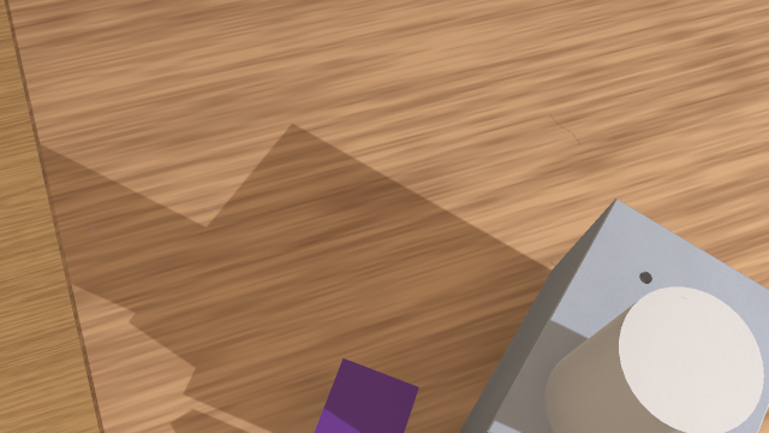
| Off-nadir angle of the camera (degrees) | 25 degrees |
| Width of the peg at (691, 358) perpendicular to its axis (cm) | 3.7 cm |
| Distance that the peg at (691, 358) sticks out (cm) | 5.9 cm |
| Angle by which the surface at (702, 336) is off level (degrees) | 0 degrees |
